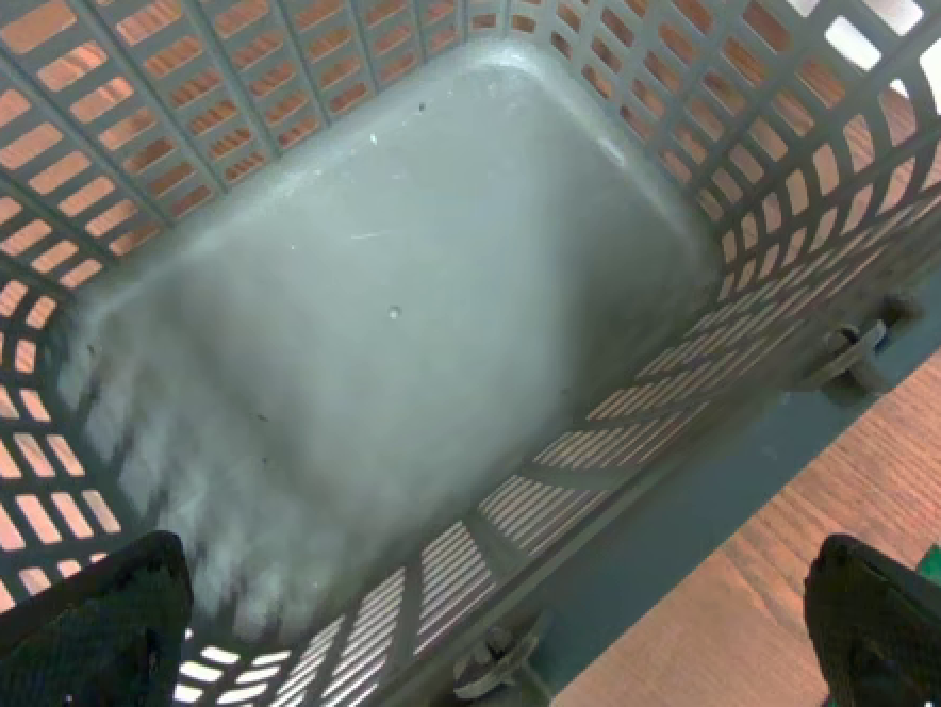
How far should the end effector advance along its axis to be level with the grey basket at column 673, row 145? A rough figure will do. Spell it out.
Thirty-three centimetres
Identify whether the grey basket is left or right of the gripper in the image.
Right
